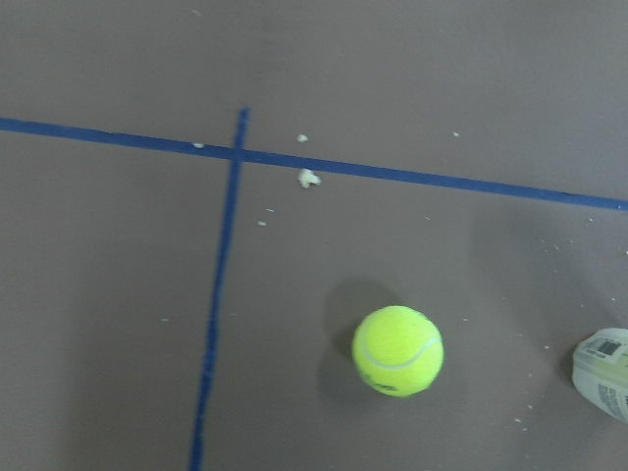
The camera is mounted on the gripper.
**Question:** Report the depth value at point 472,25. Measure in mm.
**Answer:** 369 mm.

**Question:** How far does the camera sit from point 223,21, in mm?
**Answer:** 354 mm.

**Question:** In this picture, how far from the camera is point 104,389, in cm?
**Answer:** 34.3 cm.

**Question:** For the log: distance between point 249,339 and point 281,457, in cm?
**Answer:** 9.6 cm.

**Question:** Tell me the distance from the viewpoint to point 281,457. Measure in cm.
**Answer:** 35.4 cm.

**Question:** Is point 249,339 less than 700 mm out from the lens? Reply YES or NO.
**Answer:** YES.

